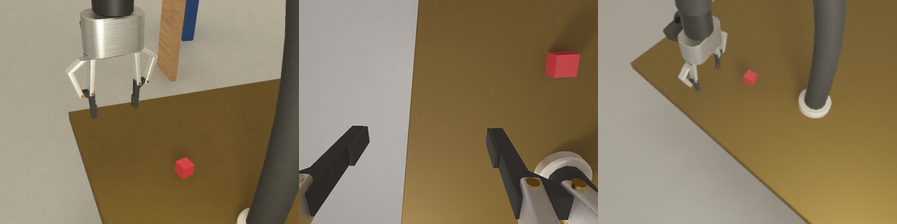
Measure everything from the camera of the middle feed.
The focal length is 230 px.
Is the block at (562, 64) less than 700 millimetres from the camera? yes
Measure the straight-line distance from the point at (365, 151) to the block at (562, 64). The estimated distance from the block at (562, 64) to the point at (365, 151) is 1230 millimetres.
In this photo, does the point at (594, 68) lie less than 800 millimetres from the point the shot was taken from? yes
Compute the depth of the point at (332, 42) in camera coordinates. The point at (332, 42) lies at roughly 1080 millimetres from the camera.
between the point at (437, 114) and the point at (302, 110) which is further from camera Of the point at (437, 114) and the point at (302, 110), the one farther from the camera is the point at (302, 110).
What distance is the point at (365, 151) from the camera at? The range from the camera to the point at (365, 151) is 1312 millimetres.
